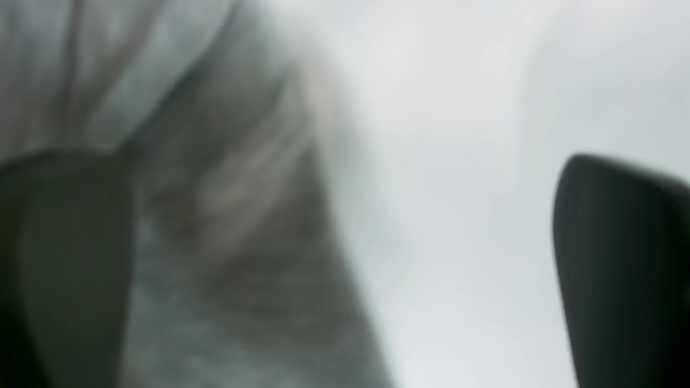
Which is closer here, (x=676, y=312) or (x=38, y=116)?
(x=676, y=312)

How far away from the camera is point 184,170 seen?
0.515ft

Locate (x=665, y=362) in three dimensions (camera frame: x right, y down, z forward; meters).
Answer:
(0.035, 0.019, 0.076)

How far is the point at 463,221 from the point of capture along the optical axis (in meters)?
0.176

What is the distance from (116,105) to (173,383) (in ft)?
0.204

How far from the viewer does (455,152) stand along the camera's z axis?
17.6cm

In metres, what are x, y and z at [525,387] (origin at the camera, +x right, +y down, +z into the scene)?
(0.047, 0.051, 0.179)

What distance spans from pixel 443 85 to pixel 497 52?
0.056ft

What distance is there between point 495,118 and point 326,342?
0.071m

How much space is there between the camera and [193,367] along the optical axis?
0.508 ft

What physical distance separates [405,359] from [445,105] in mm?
64

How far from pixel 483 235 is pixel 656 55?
0.069 m

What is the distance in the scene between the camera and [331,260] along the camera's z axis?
167 millimetres

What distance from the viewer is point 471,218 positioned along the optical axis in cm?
17.6

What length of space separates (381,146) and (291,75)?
28 mm

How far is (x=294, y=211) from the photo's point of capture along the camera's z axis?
0.540ft

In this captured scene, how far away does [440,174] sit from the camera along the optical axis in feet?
0.574

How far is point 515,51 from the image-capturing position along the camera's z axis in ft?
0.592

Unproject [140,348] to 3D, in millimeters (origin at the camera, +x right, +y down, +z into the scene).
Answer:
(-45, 34, 151)

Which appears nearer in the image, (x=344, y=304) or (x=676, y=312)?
(x=676, y=312)
